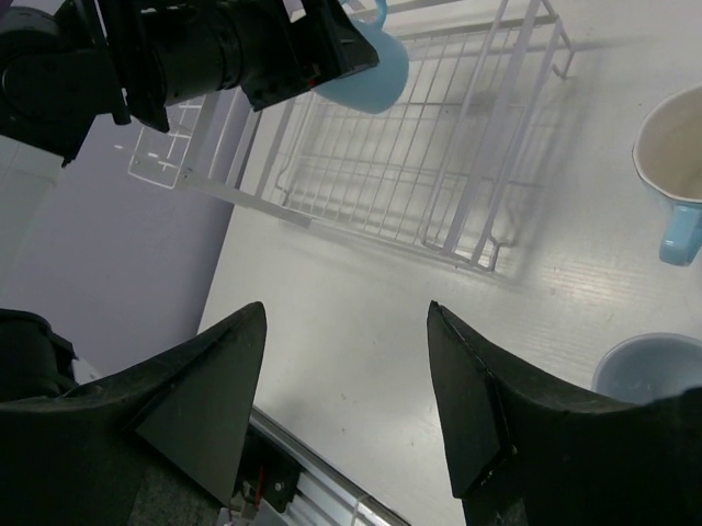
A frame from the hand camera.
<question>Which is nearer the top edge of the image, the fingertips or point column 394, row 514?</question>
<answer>the fingertips</answer>
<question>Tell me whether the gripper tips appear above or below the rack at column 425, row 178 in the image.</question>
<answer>below</answer>
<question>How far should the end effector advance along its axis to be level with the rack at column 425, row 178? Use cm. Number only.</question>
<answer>35.0</answer>
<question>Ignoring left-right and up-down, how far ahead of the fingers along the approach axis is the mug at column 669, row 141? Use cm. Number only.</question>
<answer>17.4</answer>
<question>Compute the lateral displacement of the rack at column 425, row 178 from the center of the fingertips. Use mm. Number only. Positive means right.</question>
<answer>+85</answer>
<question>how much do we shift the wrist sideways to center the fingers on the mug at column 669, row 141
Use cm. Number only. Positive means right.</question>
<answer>+22.0</answer>
